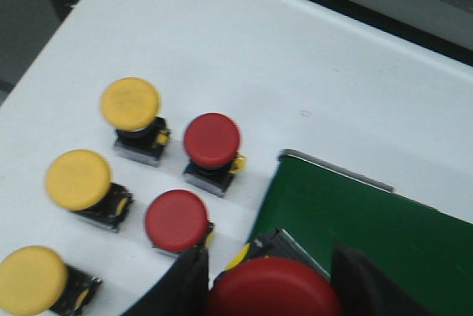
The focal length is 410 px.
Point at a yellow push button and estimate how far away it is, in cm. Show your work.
Position in the image: (79, 176)
Edges: (65, 153), (91, 205)
Apparent size = sqrt((91 - 65)^2 + (205 - 153)^2) = 58 px
Actual size: about 3.7 cm
Distance = focal length * actual size / apparent size = 410 * 3.7 / 58 = 26.2 cm
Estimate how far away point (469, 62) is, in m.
0.409
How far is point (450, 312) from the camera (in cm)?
25.5
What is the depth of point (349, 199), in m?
0.271
